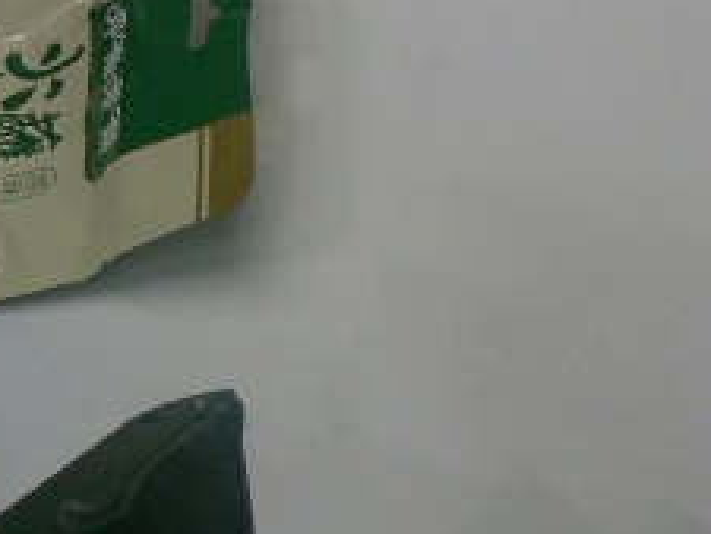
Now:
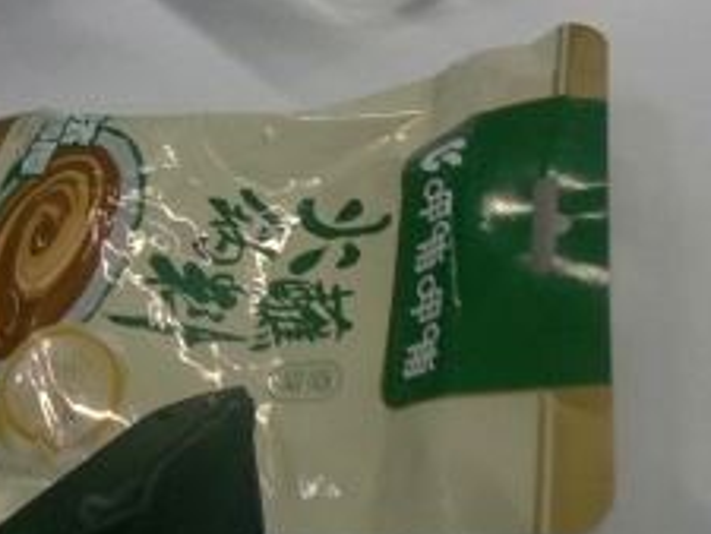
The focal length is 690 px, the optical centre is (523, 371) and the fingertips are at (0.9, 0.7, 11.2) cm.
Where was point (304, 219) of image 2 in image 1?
[12, 68]
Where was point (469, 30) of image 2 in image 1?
out of view
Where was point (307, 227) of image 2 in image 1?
[15, 74]
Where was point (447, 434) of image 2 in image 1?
[132, 178]
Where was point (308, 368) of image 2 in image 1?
[26, 175]
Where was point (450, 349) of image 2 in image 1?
[130, 119]
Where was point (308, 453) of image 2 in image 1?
[30, 235]
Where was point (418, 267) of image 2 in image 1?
[105, 74]
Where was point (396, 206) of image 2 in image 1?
[87, 37]
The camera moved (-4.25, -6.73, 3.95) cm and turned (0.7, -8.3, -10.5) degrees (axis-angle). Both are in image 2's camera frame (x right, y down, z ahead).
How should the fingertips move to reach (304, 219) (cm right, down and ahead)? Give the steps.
In image 1: (12, 68)
Lens distortion: small
Corrected for the turn = (12, 68) rotated by (-0.7, 8.3, 10.5) degrees = (210, 31)
Disparity in y = 31 - 219 = -188 px
Pixels from centre = 31 - 371 = -340 px
Depth = (focal length * move down - pixels from centre * move ahead) / disparity = (690 * (-6.73) - (-340) * 3.95) / (-188) = (-4643.7 - (-1343)) / (-188) = -3300.7 / (-188) = 17.6 cm
Right of the camera = (x - centre x) * depth / focal length = (304 - 523) * 17.6 / 690 = -5.6 cm
Down from the camera = (y - centre y) * depth / focal length = (219 - 371) * 17.6 / 690 = -3.9 cm
From the fingertips = (right, down, depth) - fingertips = (-5.6, -3.9, 17.6) - (0.9, 0.7, 11.2) = (-6.5, -4.6, 6.4) cm
Would the fingertips close on that exact spot? no
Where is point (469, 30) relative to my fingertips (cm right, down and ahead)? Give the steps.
In image 1: out of view, so can't triangulate
Estimated depth: about 22.3 cm
Right of the camera = (x - centre x) * depth / focal length = (469 - 523) * 22.3 / 690 = -1.7 cm
Down from the camera = (y - centre y) * depth / focal length = (30 - 371) * 22.3 / 690 = -11.0 cm
From the fingertips = (right, down, depth) - fingertips = (-1.7, -11.0, 22.3) - (0.9, 0.7, 11.2) = (-2.6, -11.7, 11.1) cm
Would the fingertips close on that exact spot? no
